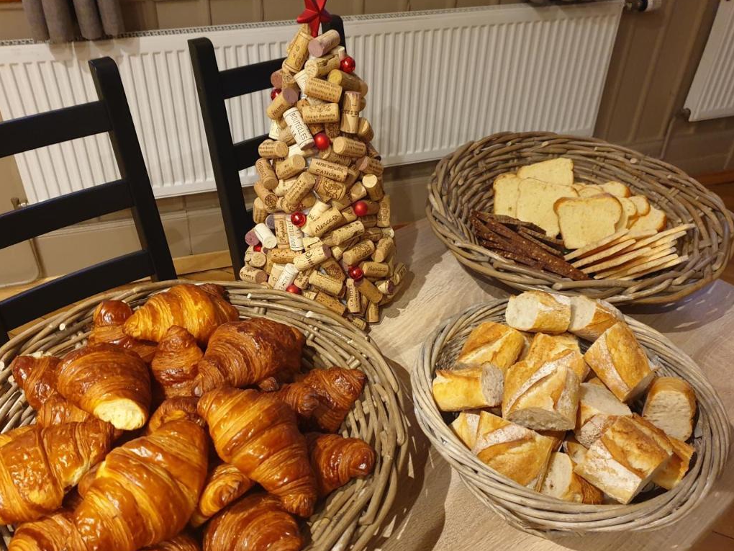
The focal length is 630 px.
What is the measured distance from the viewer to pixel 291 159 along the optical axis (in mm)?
1064

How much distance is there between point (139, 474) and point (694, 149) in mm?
3311

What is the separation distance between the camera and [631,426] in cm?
78

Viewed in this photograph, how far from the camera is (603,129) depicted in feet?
9.70

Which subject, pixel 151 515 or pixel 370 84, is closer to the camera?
pixel 151 515

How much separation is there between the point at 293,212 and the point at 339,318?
23 centimetres

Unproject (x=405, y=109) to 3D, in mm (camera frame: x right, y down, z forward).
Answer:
(149, -641, 2431)

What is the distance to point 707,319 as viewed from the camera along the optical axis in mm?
1214

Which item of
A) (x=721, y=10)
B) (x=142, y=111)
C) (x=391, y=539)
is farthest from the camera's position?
(x=721, y=10)

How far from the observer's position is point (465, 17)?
230 cm

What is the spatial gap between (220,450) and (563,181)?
1052 mm

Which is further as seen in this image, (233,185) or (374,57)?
(374,57)

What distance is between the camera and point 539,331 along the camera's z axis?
3.20 ft

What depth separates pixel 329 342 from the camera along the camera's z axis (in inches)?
39.6

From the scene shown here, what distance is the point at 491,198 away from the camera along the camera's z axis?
1.47 m

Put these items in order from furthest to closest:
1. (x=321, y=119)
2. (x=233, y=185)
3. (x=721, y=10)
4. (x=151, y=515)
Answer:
1. (x=721, y=10)
2. (x=233, y=185)
3. (x=321, y=119)
4. (x=151, y=515)

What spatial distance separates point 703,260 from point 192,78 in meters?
1.66

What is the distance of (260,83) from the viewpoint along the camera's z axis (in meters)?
1.36

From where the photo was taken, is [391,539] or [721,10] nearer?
[391,539]

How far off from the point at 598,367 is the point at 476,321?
217mm

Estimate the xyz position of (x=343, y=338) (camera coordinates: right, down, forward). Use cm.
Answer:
(-4, 10, 101)

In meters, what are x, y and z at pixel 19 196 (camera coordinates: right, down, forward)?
(-1.23, -0.28, 2.23)

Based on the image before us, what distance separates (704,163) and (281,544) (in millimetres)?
3327
